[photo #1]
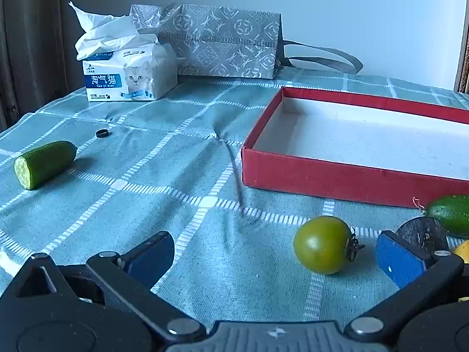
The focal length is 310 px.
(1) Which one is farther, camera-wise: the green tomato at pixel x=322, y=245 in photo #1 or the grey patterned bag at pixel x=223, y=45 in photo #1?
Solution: grey patterned bag
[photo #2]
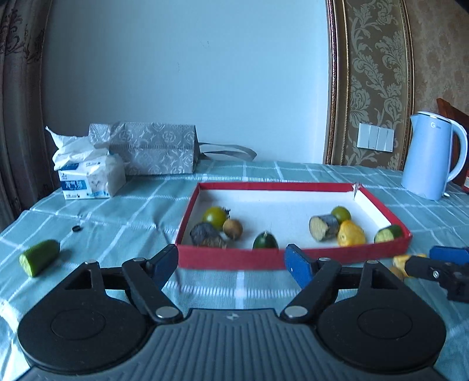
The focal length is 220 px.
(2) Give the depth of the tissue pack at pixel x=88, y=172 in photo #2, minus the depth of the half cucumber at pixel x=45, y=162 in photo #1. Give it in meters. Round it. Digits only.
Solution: 0.13
